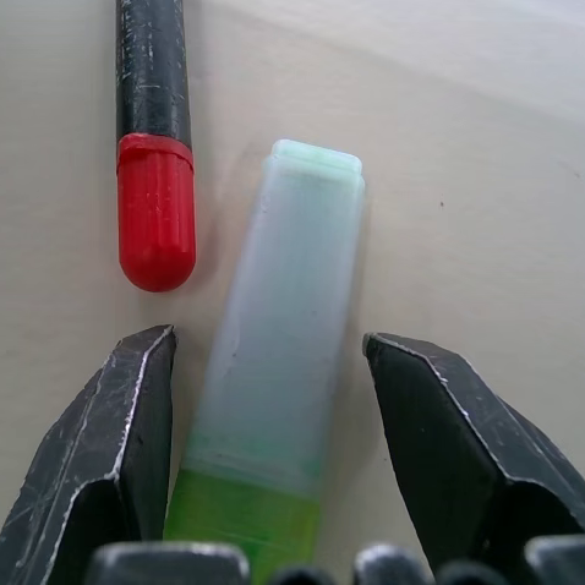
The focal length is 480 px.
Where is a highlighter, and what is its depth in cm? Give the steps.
Pixel: (278, 351)
Edge pixels: (215, 345), (336, 378)
Size in the image = √((336 - 215)² + (378 - 345)²) = 125 px
Physical size ≈ 2.7 cm
Distance = focal length · physical size / size in the image = 480 · 2.7 / 125 = 10.4 cm
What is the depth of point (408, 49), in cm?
15.9
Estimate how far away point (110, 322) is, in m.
0.11
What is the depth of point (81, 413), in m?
0.07
